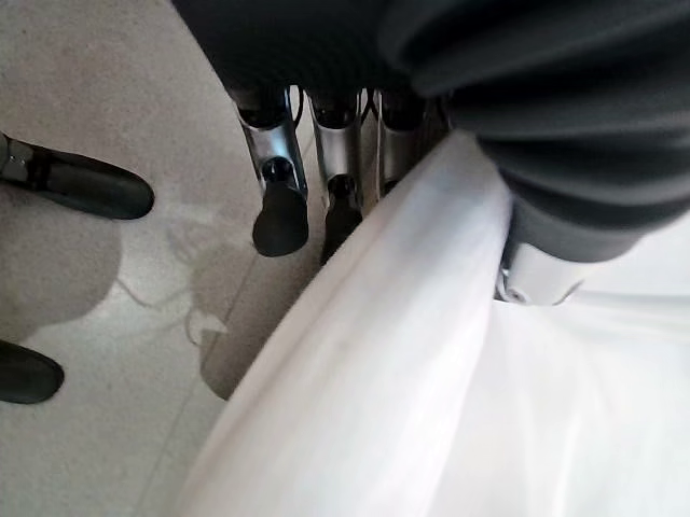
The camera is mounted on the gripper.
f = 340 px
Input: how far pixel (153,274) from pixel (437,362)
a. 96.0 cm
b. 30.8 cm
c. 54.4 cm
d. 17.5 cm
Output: c
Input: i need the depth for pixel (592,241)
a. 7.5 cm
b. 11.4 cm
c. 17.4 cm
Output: a
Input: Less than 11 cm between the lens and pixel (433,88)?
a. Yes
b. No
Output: a
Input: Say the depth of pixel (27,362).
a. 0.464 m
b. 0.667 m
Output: a
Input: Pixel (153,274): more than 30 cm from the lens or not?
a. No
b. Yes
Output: b
